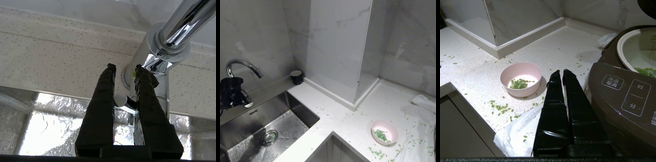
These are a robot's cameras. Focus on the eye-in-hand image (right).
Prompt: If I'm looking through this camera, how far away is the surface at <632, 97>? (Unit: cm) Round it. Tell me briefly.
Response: Around 15 cm.

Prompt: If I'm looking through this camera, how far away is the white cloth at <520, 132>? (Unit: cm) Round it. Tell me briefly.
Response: Around 32 cm.

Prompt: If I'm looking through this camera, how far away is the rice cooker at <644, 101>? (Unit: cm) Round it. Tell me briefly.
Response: Around 15 cm.

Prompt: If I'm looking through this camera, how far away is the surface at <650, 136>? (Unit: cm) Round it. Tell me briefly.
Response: Around 13 cm.

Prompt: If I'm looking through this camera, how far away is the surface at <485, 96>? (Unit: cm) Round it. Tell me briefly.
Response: Around 42 cm.

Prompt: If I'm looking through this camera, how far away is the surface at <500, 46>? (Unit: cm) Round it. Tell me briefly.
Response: Around 54 cm.

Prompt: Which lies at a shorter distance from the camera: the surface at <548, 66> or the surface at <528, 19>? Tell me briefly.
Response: It's the surface at <548, 66>.

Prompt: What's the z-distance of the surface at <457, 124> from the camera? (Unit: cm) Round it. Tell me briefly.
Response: The depth is 58 cm.

